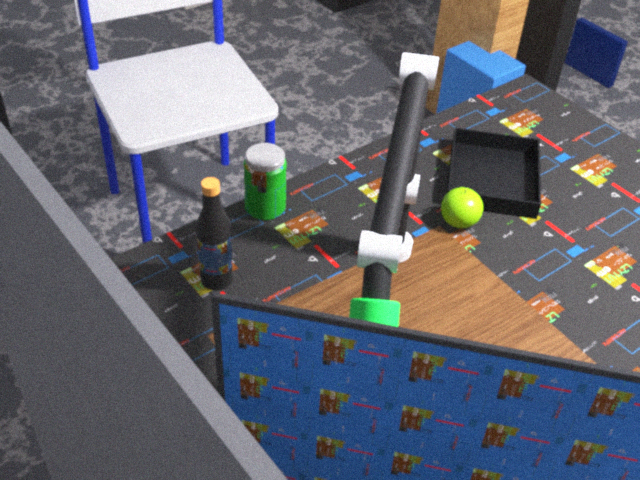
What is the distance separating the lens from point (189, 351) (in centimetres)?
140.3

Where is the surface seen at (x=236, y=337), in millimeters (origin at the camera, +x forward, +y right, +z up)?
(921, -94, -109)

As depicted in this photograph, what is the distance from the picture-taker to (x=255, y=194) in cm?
160.4

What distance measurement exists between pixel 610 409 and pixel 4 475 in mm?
1515

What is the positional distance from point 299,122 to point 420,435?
2.11 metres

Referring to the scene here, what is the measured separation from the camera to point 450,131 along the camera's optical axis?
1901 millimetres

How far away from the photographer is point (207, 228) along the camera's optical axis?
4.621 ft

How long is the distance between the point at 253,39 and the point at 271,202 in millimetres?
1929

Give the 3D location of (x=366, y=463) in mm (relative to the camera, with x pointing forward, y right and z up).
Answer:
(1038, 59, -283)

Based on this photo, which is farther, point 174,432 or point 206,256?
point 206,256

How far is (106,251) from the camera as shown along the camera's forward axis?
2453 millimetres

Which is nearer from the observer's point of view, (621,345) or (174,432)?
(174,432)

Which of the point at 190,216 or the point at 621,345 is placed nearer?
the point at 621,345

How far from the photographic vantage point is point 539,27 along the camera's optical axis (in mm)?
2878

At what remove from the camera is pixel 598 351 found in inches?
56.70

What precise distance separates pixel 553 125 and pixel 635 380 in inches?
47.25

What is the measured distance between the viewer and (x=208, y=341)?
1.42 m

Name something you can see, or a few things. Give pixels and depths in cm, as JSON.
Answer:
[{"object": "tray", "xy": [497, 171], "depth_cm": 179.4}, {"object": "jar", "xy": [265, 181], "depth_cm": 157.7}]
